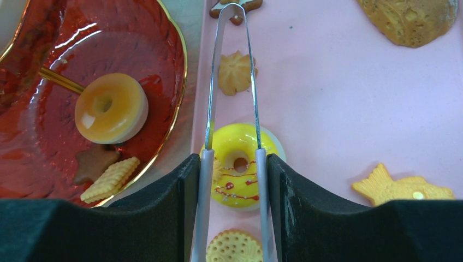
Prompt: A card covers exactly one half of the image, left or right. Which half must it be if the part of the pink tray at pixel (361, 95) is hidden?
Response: right

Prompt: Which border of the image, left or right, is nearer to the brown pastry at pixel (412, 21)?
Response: right

